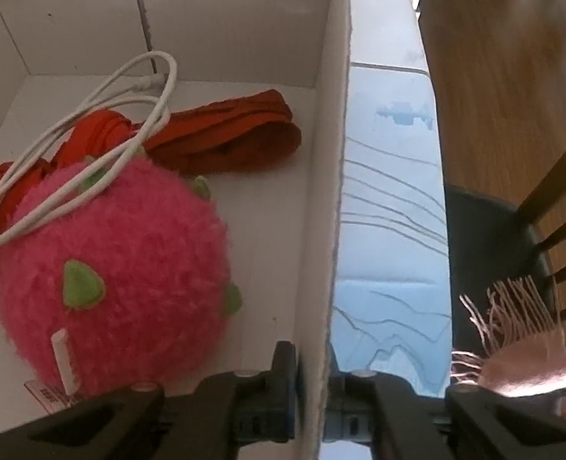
Input: Estimate the camera's range to the surface at x=502, y=168. Tell me briefly.
Output: Maybe 1.132 m.
Input: What distance is the red strap @ x=215, y=135 from the camera at? Tell me briefly.
Output: That's 0.220 m.
Input: How much farther than the surface at x=429, y=141 is the surface at x=560, y=138 from the camera? Tell me briefly.
Output: Something like 0.936 m.
